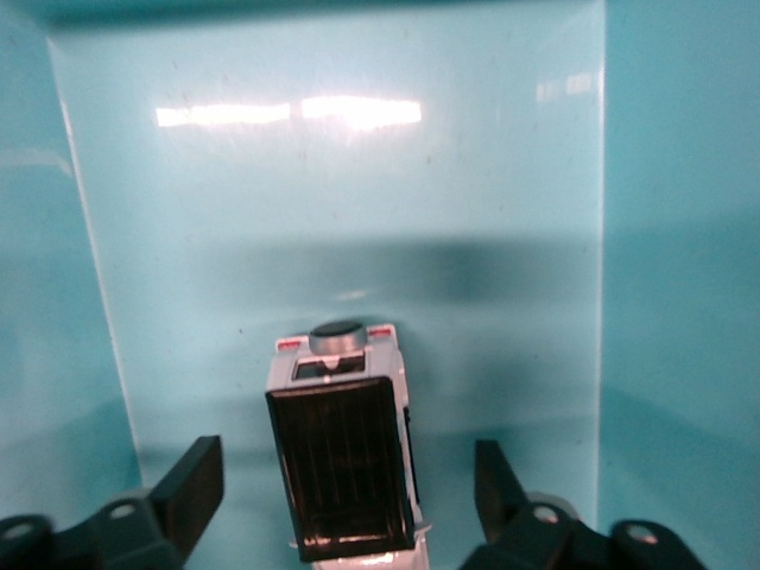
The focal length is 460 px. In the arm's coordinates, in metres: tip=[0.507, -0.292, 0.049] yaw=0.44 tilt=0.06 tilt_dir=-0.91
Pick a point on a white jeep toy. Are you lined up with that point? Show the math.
White jeep toy: pixel (342, 463)
Where the gripper would land: (352, 454)
Offset right in the picture ~ -0.004 m
Offset up in the picture ~ -0.001 m
Picture right, in the arm's axes = (cos(yaw), sin(yaw)) = (cos(0.44), sin(0.44)) = (0.905, 0.426)
Picture up, in the arm's axes = (-sin(yaw), cos(yaw)) = (-0.426, 0.905)
Move = offset right * picture right + offset up * picture up = -0.004 * (0.905, 0.426) + (-0.001) * (-0.426, 0.905) = (-0.003, -0.003) m
Target = tip + move = (0.507, -0.292) + (-0.003, -0.003) = (0.504, -0.295) m
Distance to move = sqrt((-0.003)**2 + (-0.003)**2) = 0.004 m
Lined up (within 0.02 m)? 0.004 < 0.02, so yes
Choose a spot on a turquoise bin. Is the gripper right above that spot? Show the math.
Turquoise bin: pixel (665, 298)
Where the gripper would land: (352, 454)
Offset right in the picture ~ 0.115 m
Offset up in the picture ~ 0.052 m
Picture right, in the arm's axes = (cos(yaw), sin(yaw)) = (cos(0.44), sin(0.44)) = (0.905, 0.426)
Picture up, in the arm's axes = (-sin(yaw), cos(yaw)) = (-0.426, 0.905)
Move = offset right * picture right + offset up * picture up = 0.115 * (0.905, 0.426) + 0.052 * (-0.426, 0.905) = (0.082, 0.096) m
Target = tip + move = (0.507, -0.292) + (0.082, 0.096) = (0.589, -0.196) m
Distance to move = sqrt(0.082**2 + 0.096**2) = 0.126 m
Lined up (within 0.02 m)? 0.126 >= 0.02, so no
